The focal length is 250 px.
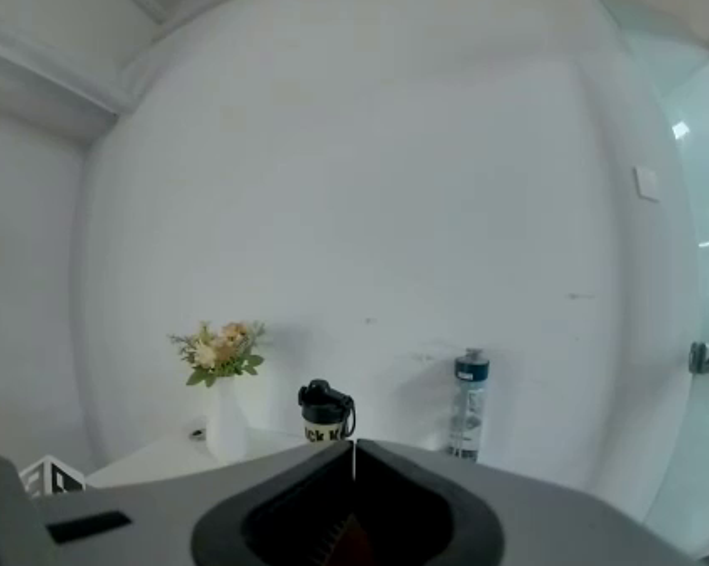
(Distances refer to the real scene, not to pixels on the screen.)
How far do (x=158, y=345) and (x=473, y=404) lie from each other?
95.0 cm

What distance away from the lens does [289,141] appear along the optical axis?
0.645 m

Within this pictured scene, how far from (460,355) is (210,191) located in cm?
81.8

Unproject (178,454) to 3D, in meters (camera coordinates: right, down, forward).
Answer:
(-0.425, 0.398, 0.445)

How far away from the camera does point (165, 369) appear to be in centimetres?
70.1

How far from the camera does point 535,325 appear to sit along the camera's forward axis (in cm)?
48.5

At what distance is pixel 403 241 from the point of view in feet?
1.845

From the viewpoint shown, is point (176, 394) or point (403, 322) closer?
point (403, 322)

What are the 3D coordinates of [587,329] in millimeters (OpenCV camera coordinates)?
(537, 90, 455)

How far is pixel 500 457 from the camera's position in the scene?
1.537ft

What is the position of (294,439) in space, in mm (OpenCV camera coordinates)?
(-159, 404, 570)

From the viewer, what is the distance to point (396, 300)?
556 mm

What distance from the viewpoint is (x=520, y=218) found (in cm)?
50.9

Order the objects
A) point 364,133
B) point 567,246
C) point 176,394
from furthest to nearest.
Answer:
point 176,394 → point 364,133 → point 567,246

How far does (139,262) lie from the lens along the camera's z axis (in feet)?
2.484

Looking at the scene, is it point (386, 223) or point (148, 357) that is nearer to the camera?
point (386, 223)

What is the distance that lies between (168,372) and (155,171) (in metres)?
0.732

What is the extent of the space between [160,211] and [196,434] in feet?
2.414

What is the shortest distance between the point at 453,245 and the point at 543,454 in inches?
22.00

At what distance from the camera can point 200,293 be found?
2.226 feet

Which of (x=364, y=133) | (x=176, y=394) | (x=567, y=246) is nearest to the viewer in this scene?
(x=567, y=246)

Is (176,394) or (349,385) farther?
(176,394)

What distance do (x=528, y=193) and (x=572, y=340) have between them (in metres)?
0.350
